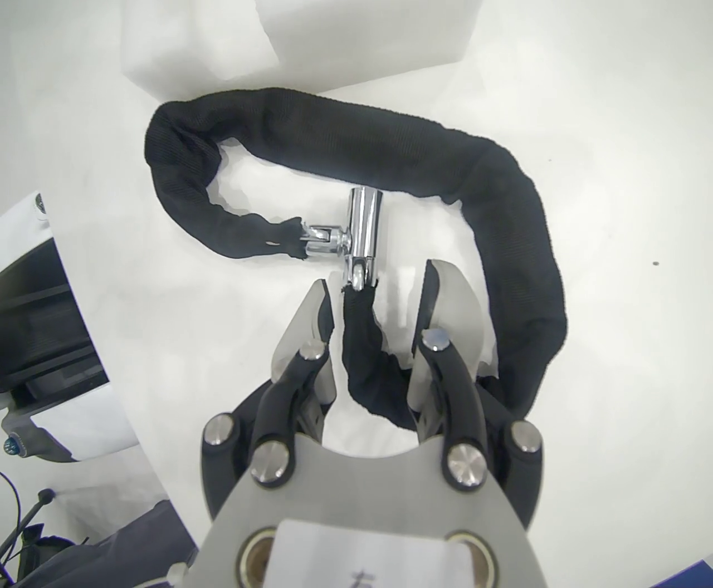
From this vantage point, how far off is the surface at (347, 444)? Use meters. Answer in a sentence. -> The surface at (347, 444) appears at a camera distance of 0.152 m.
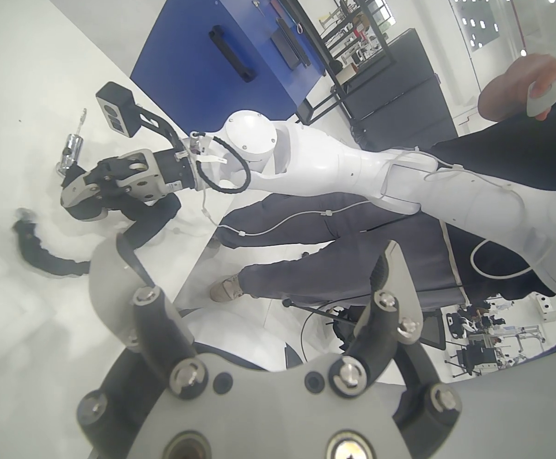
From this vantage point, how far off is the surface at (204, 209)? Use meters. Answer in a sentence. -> The surface at (204, 209) appears at a camera distance of 0.464 m.
